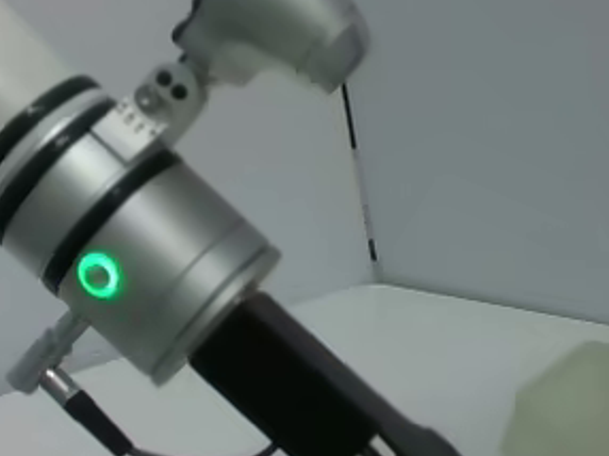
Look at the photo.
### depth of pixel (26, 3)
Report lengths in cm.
88.5

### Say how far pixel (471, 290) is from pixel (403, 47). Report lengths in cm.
18.4

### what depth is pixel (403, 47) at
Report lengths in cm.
92.9

